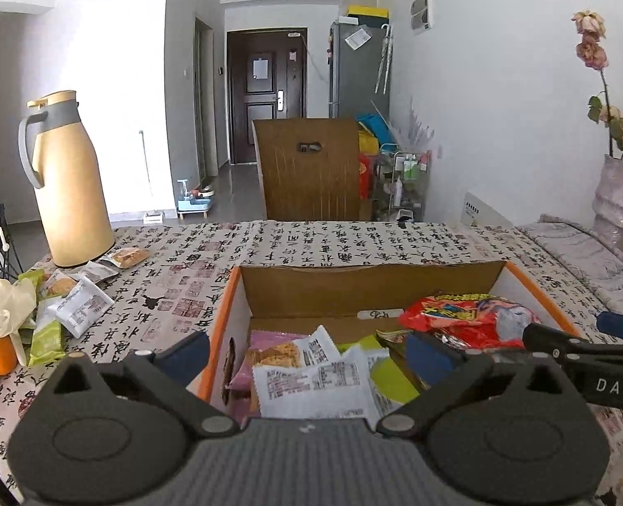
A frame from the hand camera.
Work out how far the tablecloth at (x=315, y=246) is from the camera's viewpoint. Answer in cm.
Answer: 51.3 centimeters
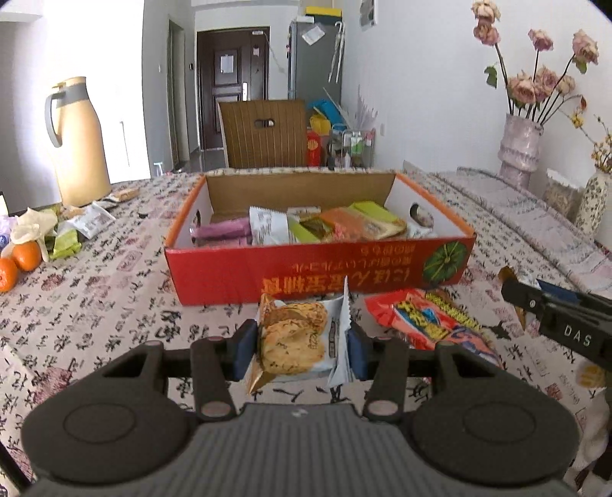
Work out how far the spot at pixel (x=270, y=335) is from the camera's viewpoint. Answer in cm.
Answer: 13.3 centimeters
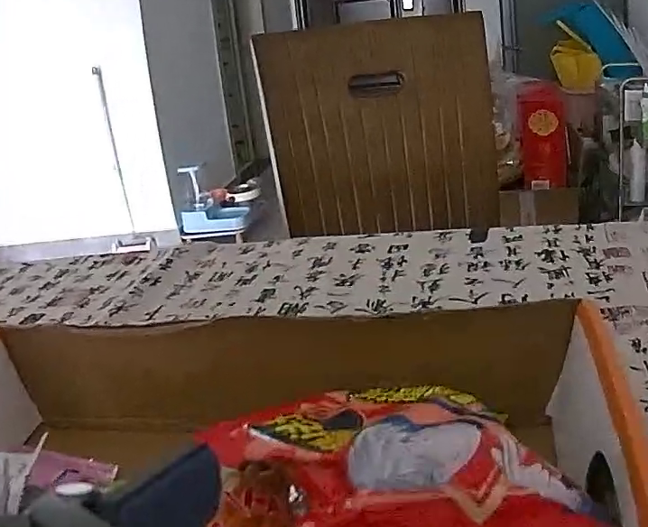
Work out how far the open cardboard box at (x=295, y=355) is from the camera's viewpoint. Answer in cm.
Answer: 32.9 centimeters
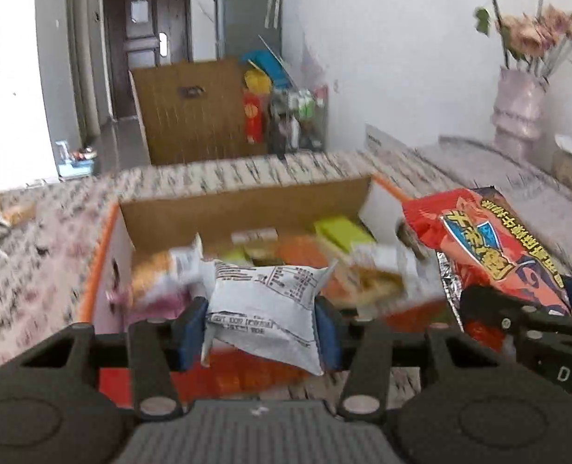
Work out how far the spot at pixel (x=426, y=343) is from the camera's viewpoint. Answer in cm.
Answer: 9.1 centimeters
